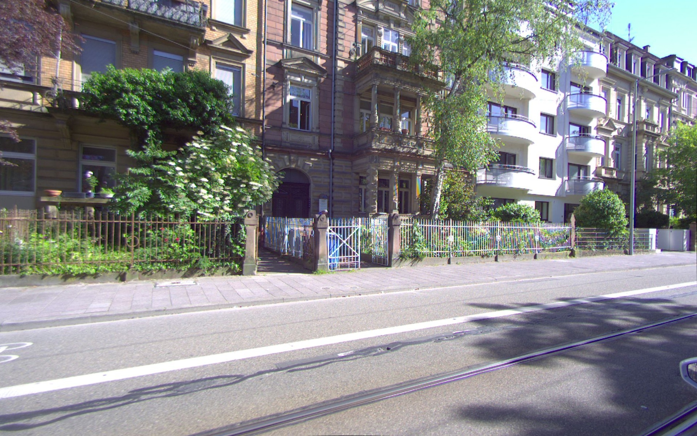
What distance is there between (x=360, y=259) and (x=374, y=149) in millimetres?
5617

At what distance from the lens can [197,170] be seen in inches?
406

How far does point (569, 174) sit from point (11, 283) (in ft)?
100

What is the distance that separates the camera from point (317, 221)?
32.3 feet

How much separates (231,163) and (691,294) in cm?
1185

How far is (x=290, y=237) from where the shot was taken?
39.4 ft

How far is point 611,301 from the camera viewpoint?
22.8 feet

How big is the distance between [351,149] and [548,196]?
53.7 ft

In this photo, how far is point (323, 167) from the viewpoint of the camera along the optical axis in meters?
16.6

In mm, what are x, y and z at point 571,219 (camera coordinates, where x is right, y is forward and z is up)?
(11594, 18804, 45)

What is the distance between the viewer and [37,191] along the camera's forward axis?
1163 centimetres

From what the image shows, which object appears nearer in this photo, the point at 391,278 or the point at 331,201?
the point at 391,278

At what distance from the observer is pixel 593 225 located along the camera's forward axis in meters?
18.0

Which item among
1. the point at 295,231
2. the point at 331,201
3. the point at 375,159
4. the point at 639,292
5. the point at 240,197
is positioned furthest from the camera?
the point at 331,201

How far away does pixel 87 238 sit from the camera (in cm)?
908

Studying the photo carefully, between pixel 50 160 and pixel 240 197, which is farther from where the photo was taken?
pixel 50 160

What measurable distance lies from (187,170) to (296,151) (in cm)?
641

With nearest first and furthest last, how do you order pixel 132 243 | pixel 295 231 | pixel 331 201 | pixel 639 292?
pixel 639 292
pixel 132 243
pixel 295 231
pixel 331 201

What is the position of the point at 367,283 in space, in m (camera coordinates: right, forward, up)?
(0.38, 8.12, -1.36)

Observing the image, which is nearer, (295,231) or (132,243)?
(132,243)

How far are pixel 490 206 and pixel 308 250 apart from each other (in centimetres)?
1409

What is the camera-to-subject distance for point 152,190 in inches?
398

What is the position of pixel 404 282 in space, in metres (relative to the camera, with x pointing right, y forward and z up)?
(1.26, 8.41, -1.38)
